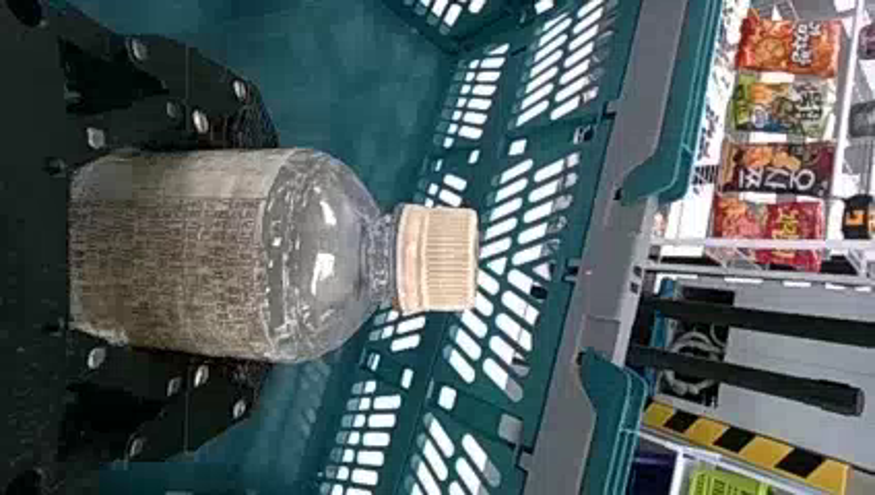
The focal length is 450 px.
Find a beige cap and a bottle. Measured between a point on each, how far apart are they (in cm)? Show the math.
Beige cap: at (438, 258), depth ≈ 13.7 cm
Bottle: at (320, 258), depth ≈ 13.4 cm
Gap in the image plane ≈ 3.5 cm
Depth gap = 13.7 - 13.4 = 0.3 cm
Total distance = sqrt(gap in the image plane^2 + depth gap^2) = sqrt(3.5^2 + 0.3^2) = 3.5 cm
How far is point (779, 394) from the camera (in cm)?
114.4
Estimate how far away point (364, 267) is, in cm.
14.5
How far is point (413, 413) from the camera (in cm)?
29.1
